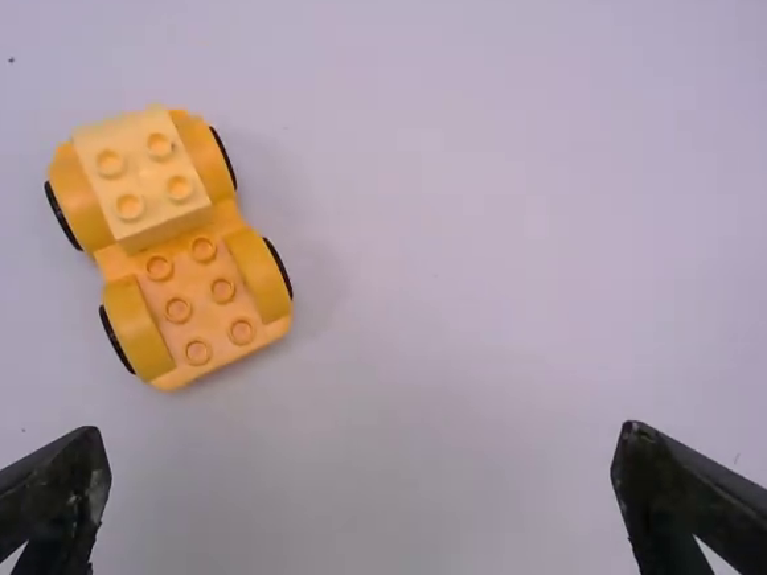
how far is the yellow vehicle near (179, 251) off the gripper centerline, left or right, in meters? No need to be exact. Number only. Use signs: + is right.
-0.06

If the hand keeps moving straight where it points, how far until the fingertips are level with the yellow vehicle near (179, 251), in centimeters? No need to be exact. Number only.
9

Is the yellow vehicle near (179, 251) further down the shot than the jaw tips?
no

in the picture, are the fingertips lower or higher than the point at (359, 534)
higher

